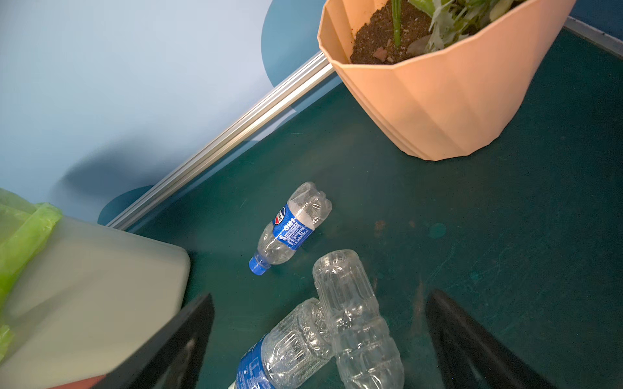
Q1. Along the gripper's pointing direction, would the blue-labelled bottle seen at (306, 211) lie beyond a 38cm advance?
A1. No

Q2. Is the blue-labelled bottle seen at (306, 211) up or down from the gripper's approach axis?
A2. Down

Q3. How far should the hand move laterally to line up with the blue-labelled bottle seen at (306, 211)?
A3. 0.7cm left

